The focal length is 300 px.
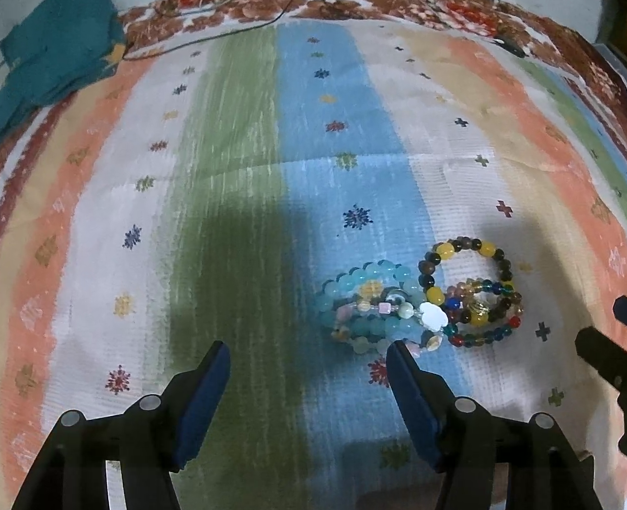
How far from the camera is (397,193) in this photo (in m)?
0.24

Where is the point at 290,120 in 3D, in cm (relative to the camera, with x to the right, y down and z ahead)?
(-2.4, -14.0, 28.4)

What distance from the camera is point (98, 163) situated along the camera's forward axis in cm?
26.5

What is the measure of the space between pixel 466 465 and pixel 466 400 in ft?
0.09

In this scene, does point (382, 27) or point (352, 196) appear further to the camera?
point (382, 27)

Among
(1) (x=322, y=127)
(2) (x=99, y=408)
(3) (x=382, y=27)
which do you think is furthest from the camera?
(3) (x=382, y=27)

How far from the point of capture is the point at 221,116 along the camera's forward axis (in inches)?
11.45

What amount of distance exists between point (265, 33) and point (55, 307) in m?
0.51

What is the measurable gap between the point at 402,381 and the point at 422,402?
18 mm

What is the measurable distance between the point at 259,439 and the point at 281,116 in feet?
0.96

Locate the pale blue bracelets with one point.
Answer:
(367, 310)

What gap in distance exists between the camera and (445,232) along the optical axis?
0.22m

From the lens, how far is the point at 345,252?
0.21 metres

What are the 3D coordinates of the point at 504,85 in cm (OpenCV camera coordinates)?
(31.9, -29.0, 35.5)

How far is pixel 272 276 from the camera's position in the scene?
20.5 cm

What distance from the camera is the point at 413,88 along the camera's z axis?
0.32m

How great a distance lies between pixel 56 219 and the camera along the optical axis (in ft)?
0.76

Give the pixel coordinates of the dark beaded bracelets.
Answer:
[475, 293]

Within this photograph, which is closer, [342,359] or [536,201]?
[342,359]

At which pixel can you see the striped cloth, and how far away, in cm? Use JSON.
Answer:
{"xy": [231, 149], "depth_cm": 26.5}
